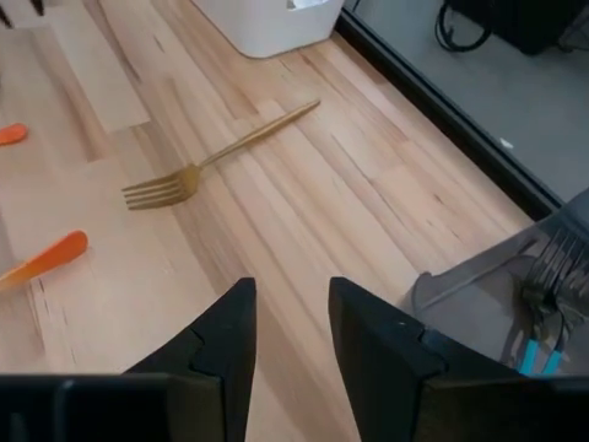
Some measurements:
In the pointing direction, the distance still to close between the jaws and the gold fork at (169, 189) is 20.3 cm.
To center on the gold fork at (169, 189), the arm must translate left.
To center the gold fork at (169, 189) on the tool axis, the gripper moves 8.2 cm to the left and 2.9 cm down.
